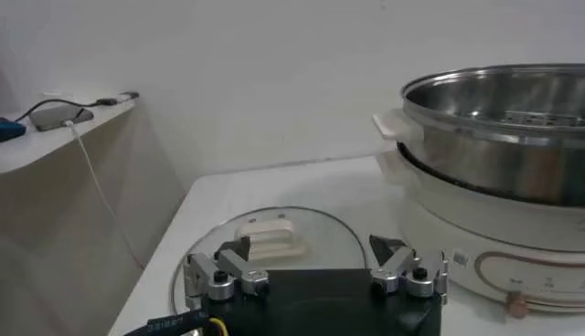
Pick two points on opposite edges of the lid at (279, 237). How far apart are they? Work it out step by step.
Real size: about 26.6 cm
Edge pixels: (201, 237), (357, 237)
Size in pixels = 357 - 201 = 156 px
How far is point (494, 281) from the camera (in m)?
0.327
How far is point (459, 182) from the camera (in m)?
0.314
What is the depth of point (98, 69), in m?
0.650
